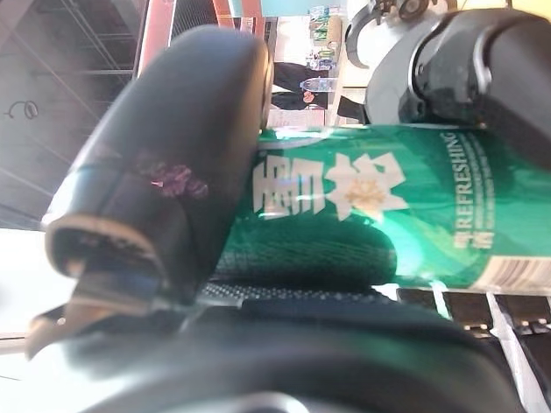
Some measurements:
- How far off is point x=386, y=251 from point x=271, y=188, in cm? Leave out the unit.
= 3.5
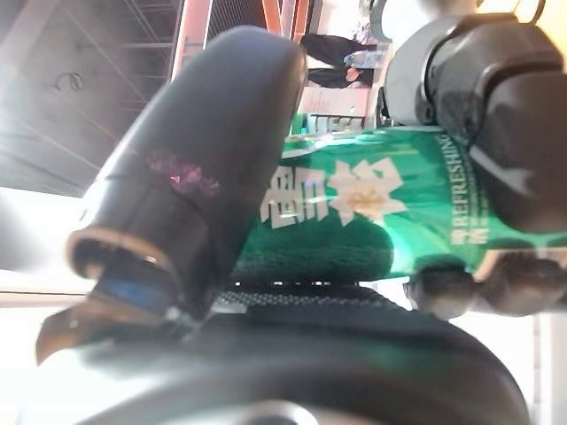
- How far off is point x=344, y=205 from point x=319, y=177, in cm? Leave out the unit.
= 1.1
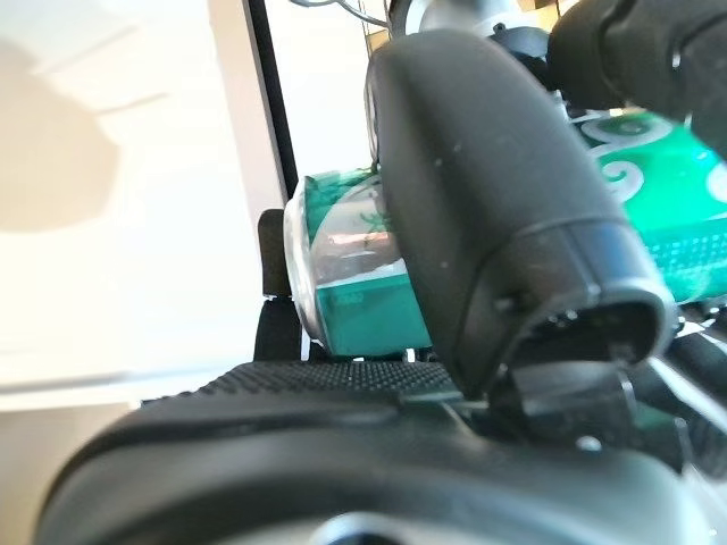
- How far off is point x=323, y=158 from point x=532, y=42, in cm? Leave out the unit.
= 18.8
